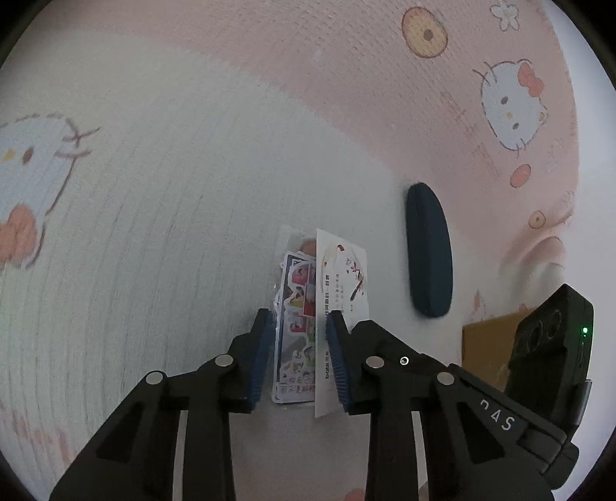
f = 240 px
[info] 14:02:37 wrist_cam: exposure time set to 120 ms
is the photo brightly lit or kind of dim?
it's kind of dim, with soft, muted light.
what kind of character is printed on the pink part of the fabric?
a white cartoon cat face with a bow
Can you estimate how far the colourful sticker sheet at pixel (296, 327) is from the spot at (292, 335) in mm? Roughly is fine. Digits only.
5
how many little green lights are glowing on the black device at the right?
just one
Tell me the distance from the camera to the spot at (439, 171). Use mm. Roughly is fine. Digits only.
285
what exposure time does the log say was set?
the log says the exposure time was set to 120 ms.
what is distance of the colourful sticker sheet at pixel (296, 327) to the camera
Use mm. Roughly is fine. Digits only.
128
